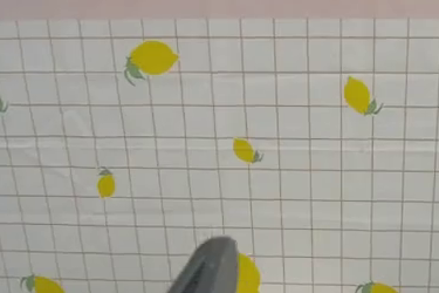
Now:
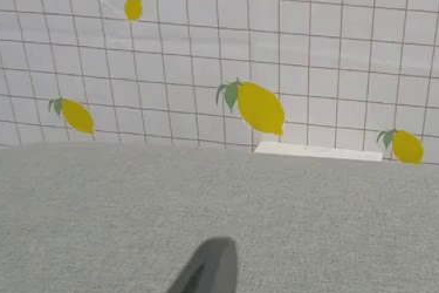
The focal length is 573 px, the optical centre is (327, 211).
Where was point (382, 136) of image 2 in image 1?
[360, 290]
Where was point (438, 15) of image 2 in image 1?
[403, 174]
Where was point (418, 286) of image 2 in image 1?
out of view
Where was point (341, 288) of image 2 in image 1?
out of view
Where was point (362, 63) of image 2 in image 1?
[334, 223]
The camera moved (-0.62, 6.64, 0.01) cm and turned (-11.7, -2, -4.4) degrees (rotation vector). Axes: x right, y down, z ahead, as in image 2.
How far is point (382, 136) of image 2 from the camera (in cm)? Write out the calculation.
Same point in image 1: (360, 290)
Lens distortion: small
With the camera's turn undone = (360, 290) rotated by (11.7, 2, 4.4) degrees = (378, 176)
Shift in y = 176 - 136 = 40 px
Pixels from centre = 176 - 211 = -35 px
Depth = (focal length * move down - pixels from centre * move ahead) / shift = (573 * 6.64 - (-35) * 0.01) / 40 = (3804.72 - (-0.35)) / 40 = 3805.07 / 40 = 95.1 cm
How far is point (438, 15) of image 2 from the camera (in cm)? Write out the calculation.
Same point in image 1: (403, 174)
Lens distortion: small
With the camera's turn undone = (403, 174) rotated by (11.7, 2, 4.4) degrees = (434, 60)
Shift in y = 60 - 15 = 45 px
Pixels from centre = 60 - 211 = -151 px
Depth = (focal length * move down - pixels from centre * move ahead) / shift = (573 * 6.64 - (-151) * 0.01) / 45 = (3804.72 - (-1.51)) / 45 = 3806.23 / 45 = 84.6 cm
